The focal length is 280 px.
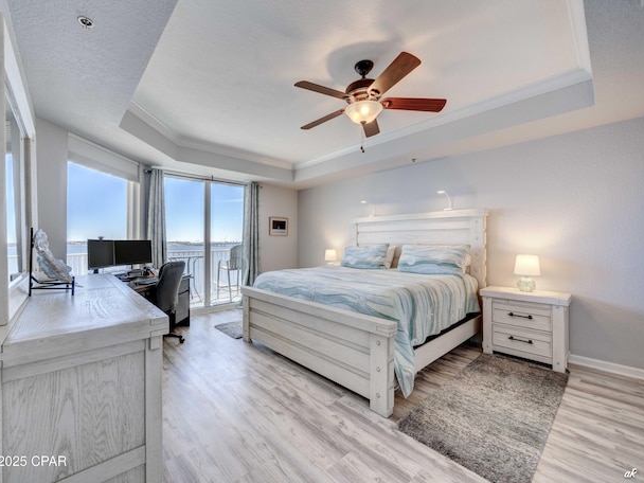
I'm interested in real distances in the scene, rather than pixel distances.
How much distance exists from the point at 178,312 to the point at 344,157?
3.27 m

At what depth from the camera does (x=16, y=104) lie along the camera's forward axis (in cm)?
144

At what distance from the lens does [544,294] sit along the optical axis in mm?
2702

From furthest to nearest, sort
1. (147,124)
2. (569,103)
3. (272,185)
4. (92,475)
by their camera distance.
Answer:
(272,185)
(147,124)
(569,103)
(92,475)

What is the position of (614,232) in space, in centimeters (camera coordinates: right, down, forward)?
(273, -8, 256)

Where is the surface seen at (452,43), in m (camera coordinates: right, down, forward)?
(0.94, -1.41, 1.98)

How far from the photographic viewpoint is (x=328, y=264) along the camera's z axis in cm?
497

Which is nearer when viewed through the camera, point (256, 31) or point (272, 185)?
point (256, 31)

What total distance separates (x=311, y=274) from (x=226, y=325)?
1699mm

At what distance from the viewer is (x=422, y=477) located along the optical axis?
145 centimetres

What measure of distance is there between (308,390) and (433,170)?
315 cm

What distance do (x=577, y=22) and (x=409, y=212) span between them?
103 inches

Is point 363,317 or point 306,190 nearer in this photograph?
point 363,317

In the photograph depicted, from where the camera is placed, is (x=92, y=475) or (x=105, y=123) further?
(x=105, y=123)

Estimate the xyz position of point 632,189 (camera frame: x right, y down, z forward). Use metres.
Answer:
(2.80, -0.47, 2.48)

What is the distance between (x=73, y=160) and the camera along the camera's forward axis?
9.95 feet

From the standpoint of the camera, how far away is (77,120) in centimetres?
259

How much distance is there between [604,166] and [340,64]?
8.70 feet

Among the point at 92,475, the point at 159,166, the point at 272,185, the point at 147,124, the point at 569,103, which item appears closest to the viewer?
the point at 92,475

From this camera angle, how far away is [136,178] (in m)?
3.96

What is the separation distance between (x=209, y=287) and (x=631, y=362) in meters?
5.29

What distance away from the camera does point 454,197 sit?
11.9 feet

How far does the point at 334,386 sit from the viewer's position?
2364 mm
